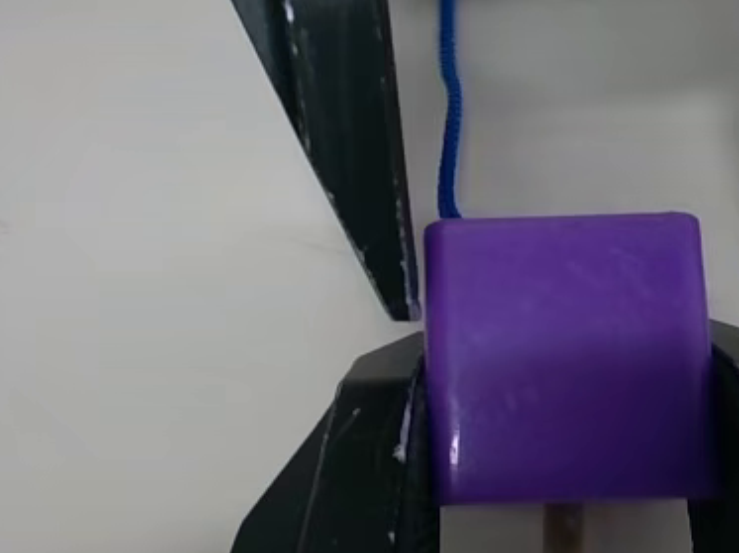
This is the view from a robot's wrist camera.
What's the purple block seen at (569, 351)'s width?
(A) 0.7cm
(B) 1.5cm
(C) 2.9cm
(C)
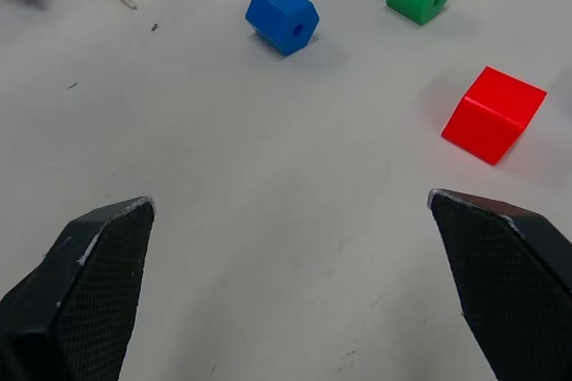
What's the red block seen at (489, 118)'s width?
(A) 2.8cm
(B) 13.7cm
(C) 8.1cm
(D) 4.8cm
(A)
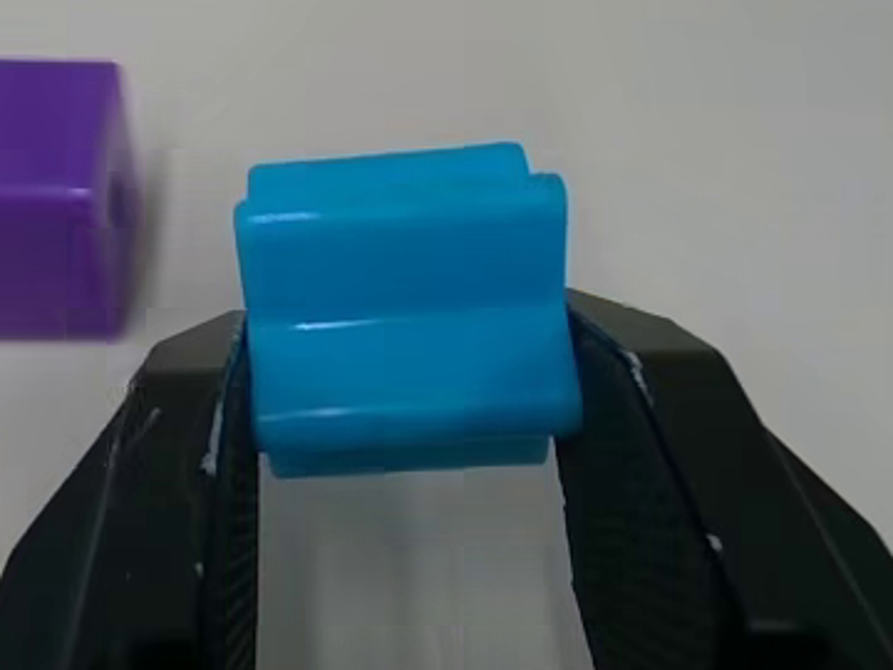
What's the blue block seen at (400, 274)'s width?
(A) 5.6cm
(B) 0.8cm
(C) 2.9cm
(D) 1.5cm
(C)
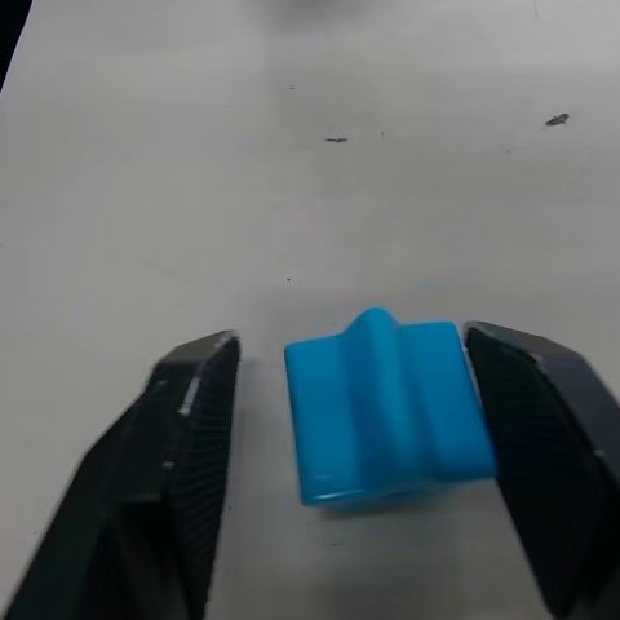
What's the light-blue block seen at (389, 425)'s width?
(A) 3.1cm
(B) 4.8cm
(A)
